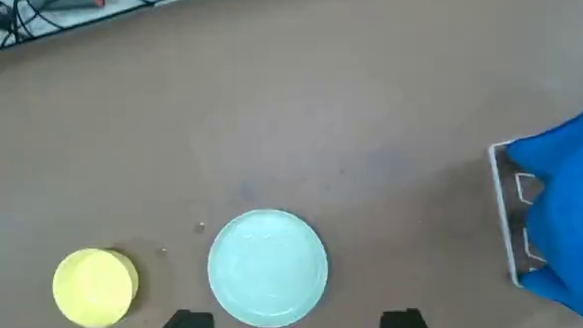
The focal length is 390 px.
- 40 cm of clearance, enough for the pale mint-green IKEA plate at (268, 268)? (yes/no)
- Yes
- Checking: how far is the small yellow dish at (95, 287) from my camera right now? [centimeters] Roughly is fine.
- It's about 61 cm away.
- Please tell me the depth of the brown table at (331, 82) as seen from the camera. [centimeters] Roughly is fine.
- I'd estimate 59 cm.
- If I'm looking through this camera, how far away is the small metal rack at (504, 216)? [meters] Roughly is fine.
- Approximately 0.60 m.
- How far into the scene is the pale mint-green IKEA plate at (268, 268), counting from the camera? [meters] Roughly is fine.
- Roughly 0.61 m from the viewpoint.
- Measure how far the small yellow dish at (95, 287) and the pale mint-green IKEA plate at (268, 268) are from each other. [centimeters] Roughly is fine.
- Best guess: 28 cm.
